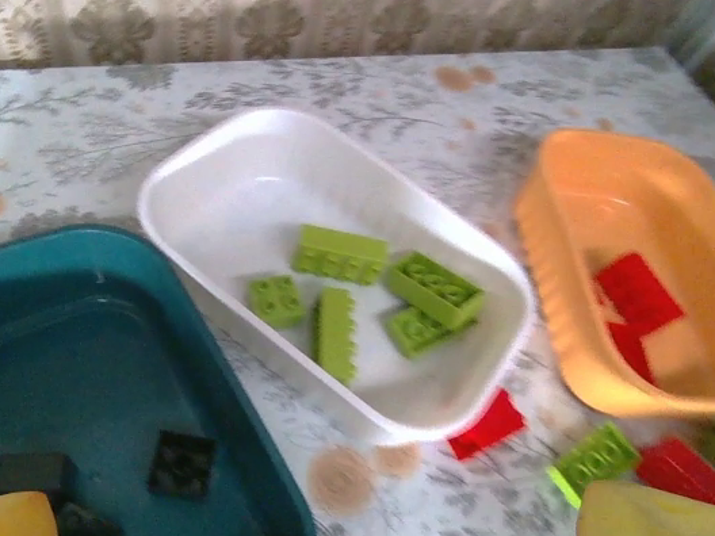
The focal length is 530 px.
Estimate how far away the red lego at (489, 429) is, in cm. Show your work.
True size ≈ 5.0 cm
Opposite edges: (458, 459), (514, 406)
Size in the image = √((514 − 458)² + (459 − 406)²) = 77 px
Depth = focal length × true size ÷ size in the image = 530 × 5.0 ÷ 77 = 34.4 cm
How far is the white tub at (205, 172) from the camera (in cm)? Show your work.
True size ≈ 24.7 cm
Opposite edges: (193, 142), (491, 400)
Size in the image = √((491 − 193)² + (400 − 142)²) = 394 px
Depth = focal length × true size ÷ size in the image = 530 × 24.7 ÷ 394 = 33.2 cm
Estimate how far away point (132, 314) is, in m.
0.34
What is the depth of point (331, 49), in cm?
53.7
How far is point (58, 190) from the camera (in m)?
0.39
